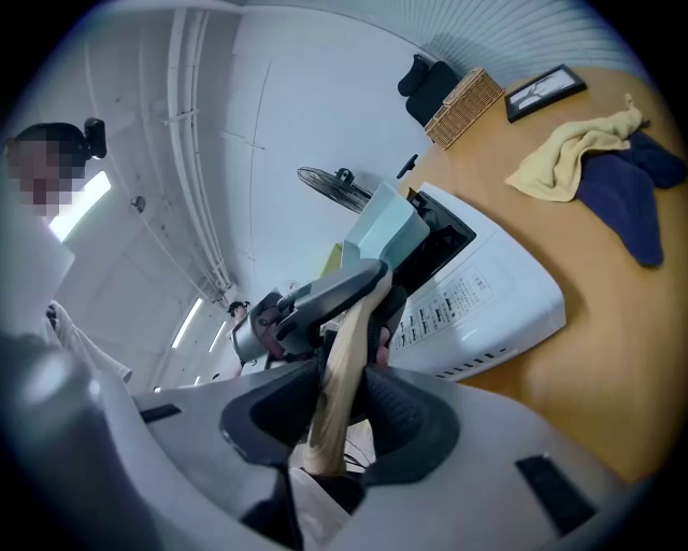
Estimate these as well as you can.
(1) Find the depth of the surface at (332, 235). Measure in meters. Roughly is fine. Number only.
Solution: 2.05
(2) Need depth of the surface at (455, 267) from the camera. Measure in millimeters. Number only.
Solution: 140
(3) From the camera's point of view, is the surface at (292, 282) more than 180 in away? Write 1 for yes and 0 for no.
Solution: 0
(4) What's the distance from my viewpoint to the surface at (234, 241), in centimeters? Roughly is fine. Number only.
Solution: 263
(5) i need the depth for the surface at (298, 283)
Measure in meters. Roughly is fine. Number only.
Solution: 3.24
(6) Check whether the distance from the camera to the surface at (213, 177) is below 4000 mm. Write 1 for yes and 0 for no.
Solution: 1
